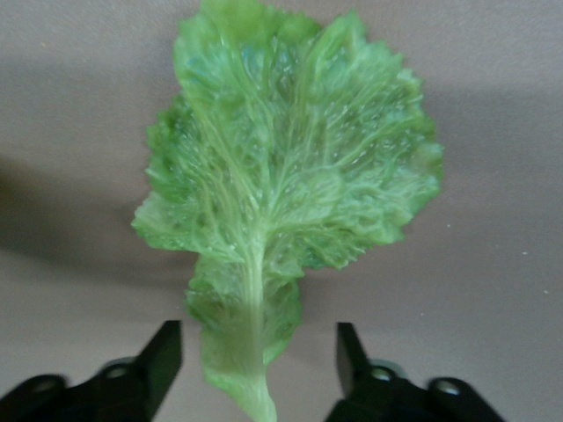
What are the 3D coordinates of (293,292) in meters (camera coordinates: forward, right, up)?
(0.162, 0.005, -0.038)

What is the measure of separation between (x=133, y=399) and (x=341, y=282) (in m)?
0.11

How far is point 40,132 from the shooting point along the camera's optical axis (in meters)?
0.14

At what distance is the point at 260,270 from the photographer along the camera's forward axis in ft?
0.46

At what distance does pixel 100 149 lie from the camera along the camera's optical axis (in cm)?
14.3

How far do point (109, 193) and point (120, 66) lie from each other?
5.5 centimetres

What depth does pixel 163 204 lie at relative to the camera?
0.14 meters

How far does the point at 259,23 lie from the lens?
0.12m

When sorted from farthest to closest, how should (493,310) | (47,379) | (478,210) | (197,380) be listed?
(197,380), (493,310), (478,210), (47,379)

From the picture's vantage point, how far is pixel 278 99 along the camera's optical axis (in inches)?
4.82

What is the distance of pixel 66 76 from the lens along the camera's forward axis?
131 millimetres

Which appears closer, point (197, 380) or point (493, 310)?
point (493, 310)

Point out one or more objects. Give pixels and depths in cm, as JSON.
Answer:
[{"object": "lettuce leaf", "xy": [290, 175], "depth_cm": 12.7}]

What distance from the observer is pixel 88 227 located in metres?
0.16

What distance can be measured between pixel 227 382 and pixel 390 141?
0.403 ft

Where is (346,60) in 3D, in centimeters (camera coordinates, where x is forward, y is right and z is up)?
(12.0, 2.2, 5.4)

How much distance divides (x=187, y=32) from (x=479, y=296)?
0.591ft

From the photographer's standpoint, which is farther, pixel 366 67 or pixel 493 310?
pixel 493 310
